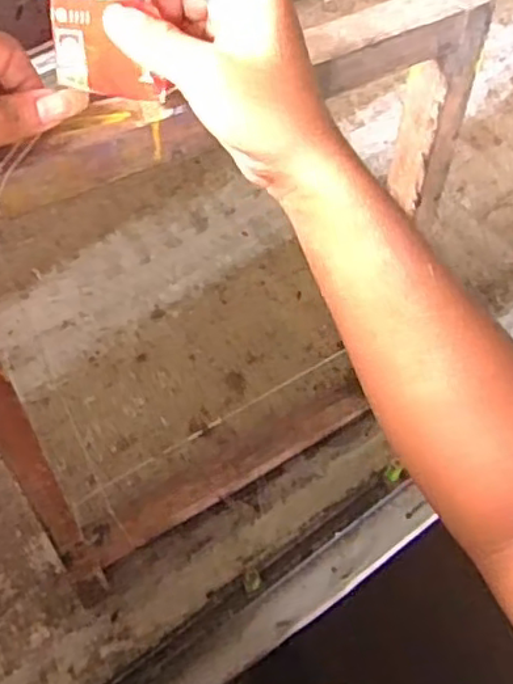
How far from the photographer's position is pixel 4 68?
37.7cm

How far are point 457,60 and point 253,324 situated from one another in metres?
0.473

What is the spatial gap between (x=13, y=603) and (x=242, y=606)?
234 mm

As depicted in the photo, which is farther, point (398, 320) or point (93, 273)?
point (93, 273)

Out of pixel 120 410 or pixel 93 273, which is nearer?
pixel 120 410

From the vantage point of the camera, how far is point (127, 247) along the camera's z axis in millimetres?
973

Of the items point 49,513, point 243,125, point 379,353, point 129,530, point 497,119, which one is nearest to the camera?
point 243,125

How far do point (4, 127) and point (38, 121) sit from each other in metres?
0.023

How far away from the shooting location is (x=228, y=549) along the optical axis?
791mm

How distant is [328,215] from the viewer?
0.377 metres

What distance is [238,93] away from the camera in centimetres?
35.2

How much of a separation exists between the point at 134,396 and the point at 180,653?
0.947ft

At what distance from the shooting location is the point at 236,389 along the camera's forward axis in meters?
0.877

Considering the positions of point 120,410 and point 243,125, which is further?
point 120,410

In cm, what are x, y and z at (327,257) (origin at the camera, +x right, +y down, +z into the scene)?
(3.8, -4.6, 39.9)

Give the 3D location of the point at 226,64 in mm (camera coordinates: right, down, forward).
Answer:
(-14, -131, 349)

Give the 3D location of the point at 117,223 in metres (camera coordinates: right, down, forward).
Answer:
(-0.187, -0.160, 0.991)

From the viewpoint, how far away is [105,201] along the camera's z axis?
3.387ft

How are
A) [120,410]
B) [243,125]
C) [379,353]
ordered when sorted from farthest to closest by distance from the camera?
1. [120,410]
2. [379,353]
3. [243,125]

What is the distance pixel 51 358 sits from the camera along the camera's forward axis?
2.924ft

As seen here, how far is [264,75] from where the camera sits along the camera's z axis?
34.7 cm

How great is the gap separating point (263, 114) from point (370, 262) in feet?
0.302

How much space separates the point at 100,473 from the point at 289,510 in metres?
0.212
